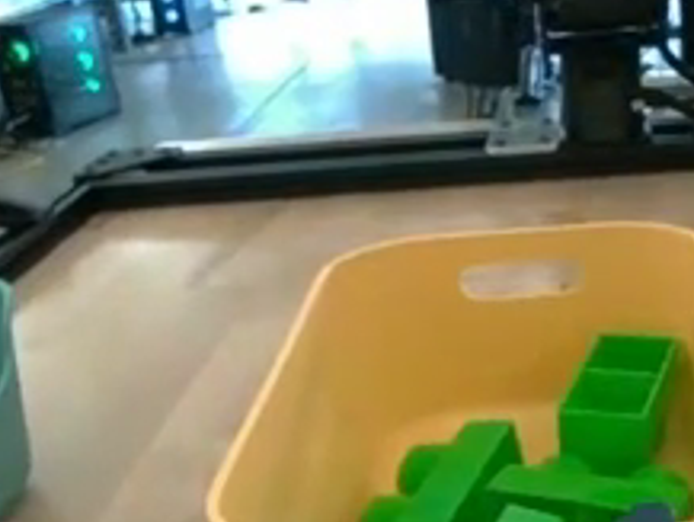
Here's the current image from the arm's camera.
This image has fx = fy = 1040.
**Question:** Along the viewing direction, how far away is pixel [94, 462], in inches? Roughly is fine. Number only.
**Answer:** 18

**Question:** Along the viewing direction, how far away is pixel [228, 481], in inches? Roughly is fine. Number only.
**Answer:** 11

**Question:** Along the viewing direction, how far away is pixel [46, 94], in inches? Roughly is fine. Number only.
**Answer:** 199

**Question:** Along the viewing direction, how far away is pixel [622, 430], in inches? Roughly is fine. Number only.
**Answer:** 13

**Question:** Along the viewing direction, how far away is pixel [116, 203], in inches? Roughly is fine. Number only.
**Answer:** 31

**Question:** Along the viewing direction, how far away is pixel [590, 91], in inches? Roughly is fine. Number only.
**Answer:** 28

